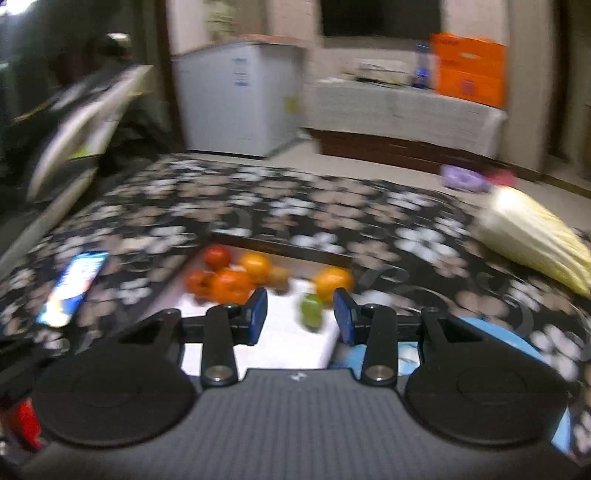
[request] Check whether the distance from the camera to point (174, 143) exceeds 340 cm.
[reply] No
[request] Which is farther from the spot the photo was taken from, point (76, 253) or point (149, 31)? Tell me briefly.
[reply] Point (149, 31) is deeper.
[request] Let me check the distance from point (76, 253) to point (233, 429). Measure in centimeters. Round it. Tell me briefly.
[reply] Roughly 49 cm.
